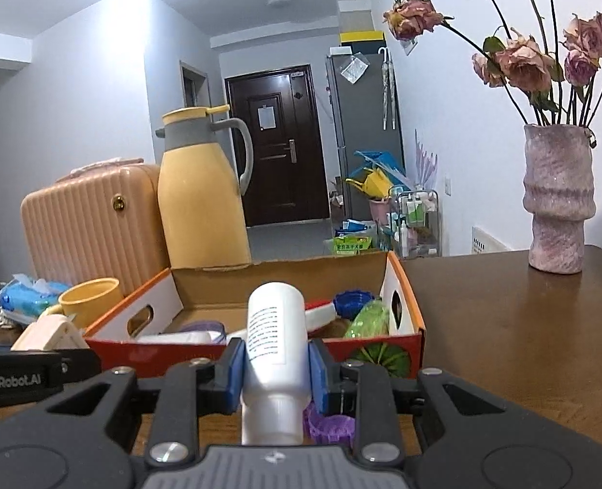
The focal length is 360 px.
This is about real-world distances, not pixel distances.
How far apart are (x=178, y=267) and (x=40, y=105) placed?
3.33m

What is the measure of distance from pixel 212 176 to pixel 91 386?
498 millimetres

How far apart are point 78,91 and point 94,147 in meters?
0.58

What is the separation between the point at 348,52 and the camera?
2.77 m

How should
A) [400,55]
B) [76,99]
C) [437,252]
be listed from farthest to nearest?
[76,99] → [400,55] → [437,252]

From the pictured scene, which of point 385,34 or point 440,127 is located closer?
point 440,127

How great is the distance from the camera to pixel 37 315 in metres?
0.46

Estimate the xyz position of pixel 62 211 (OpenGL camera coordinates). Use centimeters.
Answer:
(-42.5, 6.5, -54.1)

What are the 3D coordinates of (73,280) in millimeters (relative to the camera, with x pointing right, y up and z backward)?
(-424, -64, -574)

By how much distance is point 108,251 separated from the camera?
55.7 cm

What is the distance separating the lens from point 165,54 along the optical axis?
2.88 metres

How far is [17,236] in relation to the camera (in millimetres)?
2946

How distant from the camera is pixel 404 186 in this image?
233.6cm

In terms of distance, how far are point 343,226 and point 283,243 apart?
1159mm

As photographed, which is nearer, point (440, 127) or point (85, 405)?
point (85, 405)

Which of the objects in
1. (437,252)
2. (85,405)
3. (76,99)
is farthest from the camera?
(76,99)

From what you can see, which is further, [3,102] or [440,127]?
[3,102]

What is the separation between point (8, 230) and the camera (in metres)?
2.94

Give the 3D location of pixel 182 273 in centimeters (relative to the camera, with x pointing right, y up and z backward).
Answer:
(-17.7, -4.2, -51.7)

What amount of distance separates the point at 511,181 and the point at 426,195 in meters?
0.92

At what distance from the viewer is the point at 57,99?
256.3 centimetres

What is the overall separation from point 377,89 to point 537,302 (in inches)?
110.34

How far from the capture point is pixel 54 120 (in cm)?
261.4
